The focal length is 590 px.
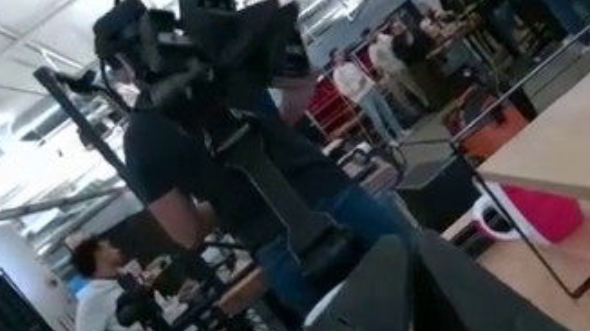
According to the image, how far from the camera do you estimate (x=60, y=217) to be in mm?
4750

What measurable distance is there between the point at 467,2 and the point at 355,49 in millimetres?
963

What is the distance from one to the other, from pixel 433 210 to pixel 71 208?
3155mm

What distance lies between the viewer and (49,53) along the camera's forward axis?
4.690 metres

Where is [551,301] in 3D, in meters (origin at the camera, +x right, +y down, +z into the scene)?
(0.241, 0.128, 0.532)

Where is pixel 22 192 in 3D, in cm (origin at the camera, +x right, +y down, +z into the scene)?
(-207.8, 20.6, 470.9)

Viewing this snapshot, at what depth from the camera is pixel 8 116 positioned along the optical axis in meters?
4.786

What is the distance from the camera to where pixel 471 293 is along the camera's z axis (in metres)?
0.076

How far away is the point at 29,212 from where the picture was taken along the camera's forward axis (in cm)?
473.7

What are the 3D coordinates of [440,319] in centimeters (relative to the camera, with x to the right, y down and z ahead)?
(2.0, 2.1, 7.9)

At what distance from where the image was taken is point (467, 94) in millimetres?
4515

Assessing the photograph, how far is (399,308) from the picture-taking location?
73 mm

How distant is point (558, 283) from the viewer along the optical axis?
1.810 feet

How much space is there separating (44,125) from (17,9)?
41.36 inches

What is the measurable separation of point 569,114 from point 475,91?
4272 mm

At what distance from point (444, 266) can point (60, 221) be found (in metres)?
5.022

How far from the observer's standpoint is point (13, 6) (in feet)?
12.953

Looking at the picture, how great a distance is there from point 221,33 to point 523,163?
298 millimetres
